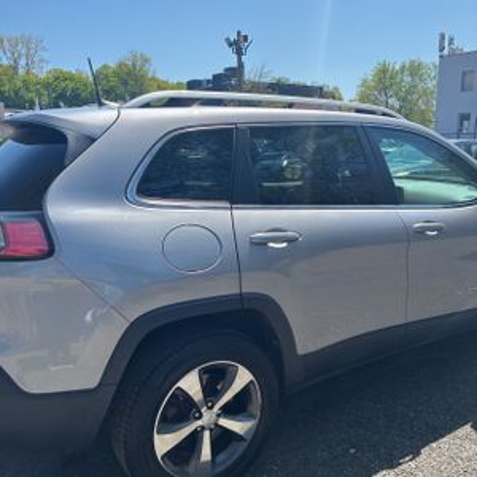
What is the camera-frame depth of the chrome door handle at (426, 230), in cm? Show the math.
Edge pixels: (412, 229), (443, 229)
Real size parallel to the image plane ≈ 15.9 cm
Size in pixels = 443 - 412 = 31 px
Focal length ≈ 480 px
Depth = focal length * real size / size in pixels = 480 * 15.9 / 31 = 246.2 cm
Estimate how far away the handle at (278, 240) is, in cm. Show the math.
Edge pixels: (249, 237), (301, 237)
Real size parallel to the image plane ≈ 20.6 cm
Size in pixels = 301 - 249 = 52 px
Depth = focal length * real size / size in pixels = 480 * 20.6 / 52 = 190.2 cm
